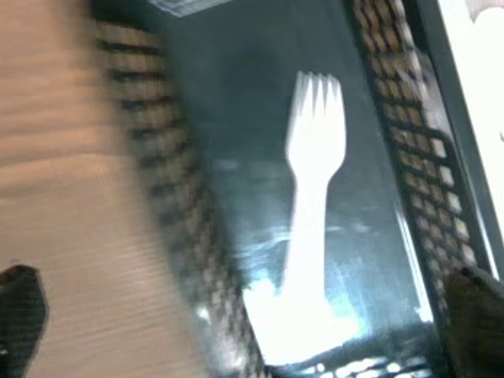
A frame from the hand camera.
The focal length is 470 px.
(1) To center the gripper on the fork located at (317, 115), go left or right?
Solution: right
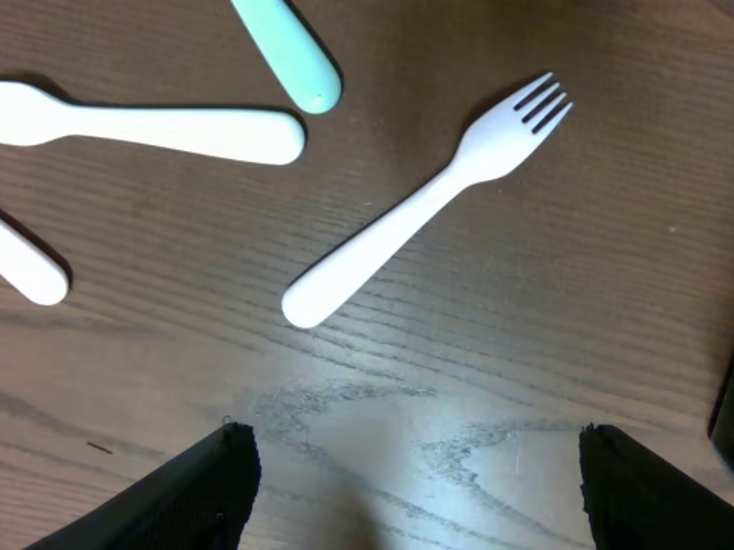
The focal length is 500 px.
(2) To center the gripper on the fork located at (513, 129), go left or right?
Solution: right
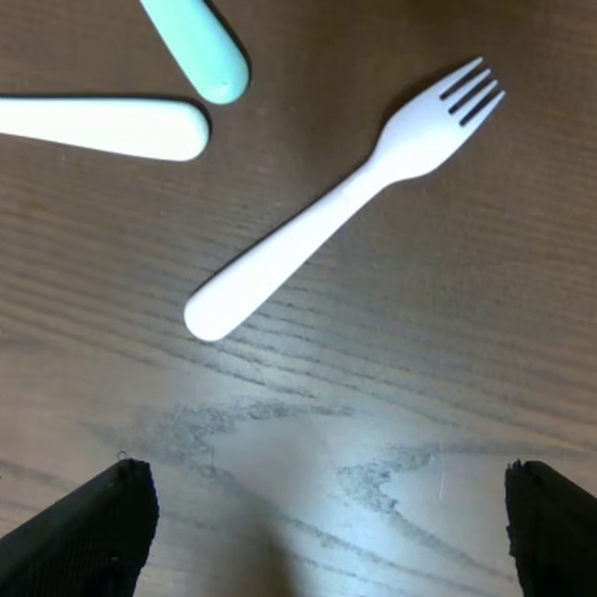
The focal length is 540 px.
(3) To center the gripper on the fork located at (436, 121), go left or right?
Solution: right
